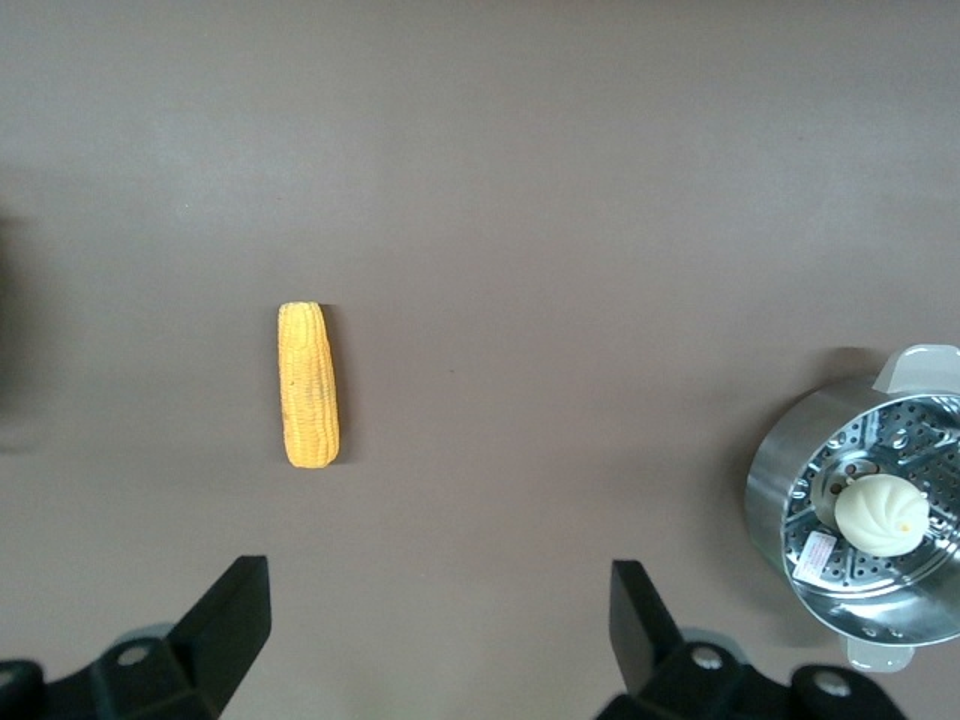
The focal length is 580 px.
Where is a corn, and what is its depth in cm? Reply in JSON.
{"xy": [308, 390], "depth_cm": 52.4}
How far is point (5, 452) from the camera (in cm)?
58.3
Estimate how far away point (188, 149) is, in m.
0.528
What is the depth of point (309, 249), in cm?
54.4
